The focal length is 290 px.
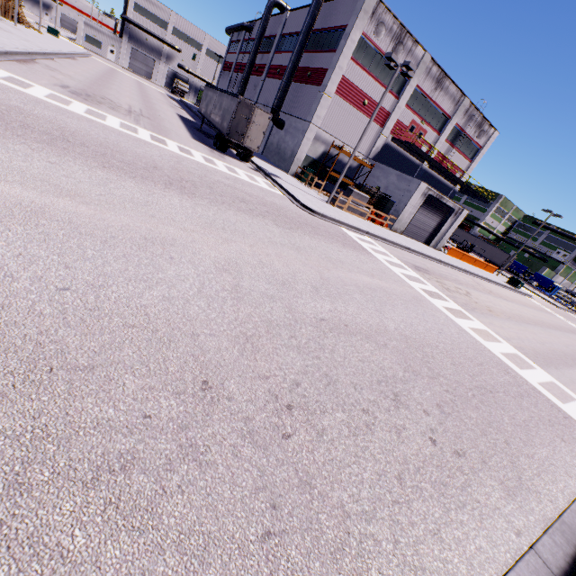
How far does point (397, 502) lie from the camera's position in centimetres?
351

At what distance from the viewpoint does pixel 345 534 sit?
2932 mm

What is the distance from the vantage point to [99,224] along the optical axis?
5738 mm

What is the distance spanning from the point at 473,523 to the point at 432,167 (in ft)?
129

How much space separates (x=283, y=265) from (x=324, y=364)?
3813mm

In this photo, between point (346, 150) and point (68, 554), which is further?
point (346, 150)

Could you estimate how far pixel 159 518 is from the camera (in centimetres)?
238

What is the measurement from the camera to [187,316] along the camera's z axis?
182 inches

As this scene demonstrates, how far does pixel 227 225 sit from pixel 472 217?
3449 inches

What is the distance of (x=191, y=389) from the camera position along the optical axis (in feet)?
11.6

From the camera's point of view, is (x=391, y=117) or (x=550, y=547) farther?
(x=391, y=117)

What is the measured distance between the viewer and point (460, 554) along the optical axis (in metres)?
3.31

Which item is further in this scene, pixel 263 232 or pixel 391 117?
pixel 391 117

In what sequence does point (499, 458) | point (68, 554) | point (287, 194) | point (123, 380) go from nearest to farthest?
point (68, 554), point (123, 380), point (499, 458), point (287, 194)

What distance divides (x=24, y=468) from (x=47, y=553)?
2.14 feet

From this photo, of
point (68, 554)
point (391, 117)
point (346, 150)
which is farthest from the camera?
point (391, 117)

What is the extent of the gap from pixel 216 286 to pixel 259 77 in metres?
43.1

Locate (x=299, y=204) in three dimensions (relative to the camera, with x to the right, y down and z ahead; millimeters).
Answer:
(695, -5140, 17781)

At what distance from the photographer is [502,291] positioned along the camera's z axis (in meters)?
29.9

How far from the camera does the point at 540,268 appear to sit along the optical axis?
70625mm

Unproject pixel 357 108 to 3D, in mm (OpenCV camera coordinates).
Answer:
(6675, -17183, 27562)

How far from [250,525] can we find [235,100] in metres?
23.8

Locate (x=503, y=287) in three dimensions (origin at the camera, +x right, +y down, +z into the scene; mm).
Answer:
(24839, -52, 33188)
